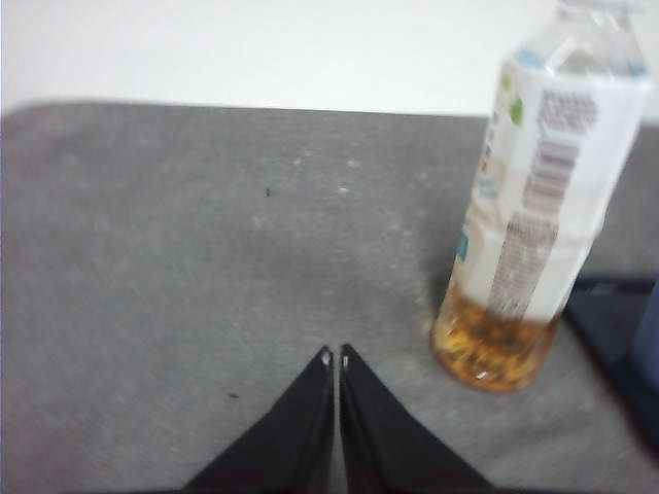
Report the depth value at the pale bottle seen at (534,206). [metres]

The estimated depth of the pale bottle seen at (534,206) from the camera is 0.205m.

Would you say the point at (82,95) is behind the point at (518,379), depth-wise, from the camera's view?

yep

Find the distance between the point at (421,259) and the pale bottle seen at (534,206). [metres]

From the point at (421,259) to the pale bottle seen at (534,206) it is 0.175m.

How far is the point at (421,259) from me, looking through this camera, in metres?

Relative to the camera, the point at (421,259) sits at a depth of 0.377m.

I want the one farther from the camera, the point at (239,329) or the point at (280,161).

Of the point at (239,329) and the point at (280,161), the more distant from the viewpoint is the point at (280,161).

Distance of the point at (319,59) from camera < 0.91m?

yep

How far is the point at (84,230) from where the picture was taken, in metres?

The camera is separated from the point at (84,230) by 0.376m.

